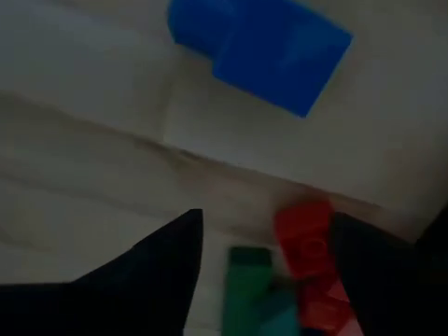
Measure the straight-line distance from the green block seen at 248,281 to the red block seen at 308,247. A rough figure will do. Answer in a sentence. The green block seen at 248,281 and the red block seen at 308,247 are 44 millimetres apart.
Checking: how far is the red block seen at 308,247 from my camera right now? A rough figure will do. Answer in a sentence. The z-distance from the camera to the red block seen at 308,247 is 161 millimetres.
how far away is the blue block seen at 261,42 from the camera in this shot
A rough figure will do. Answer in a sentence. Seen from the camera, the blue block seen at 261,42 lies at a depth of 92 millimetres.
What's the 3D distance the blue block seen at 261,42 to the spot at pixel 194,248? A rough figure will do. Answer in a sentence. A straight line from the blue block seen at 261,42 to the spot at pixel 194,248 would be 66 millimetres long.
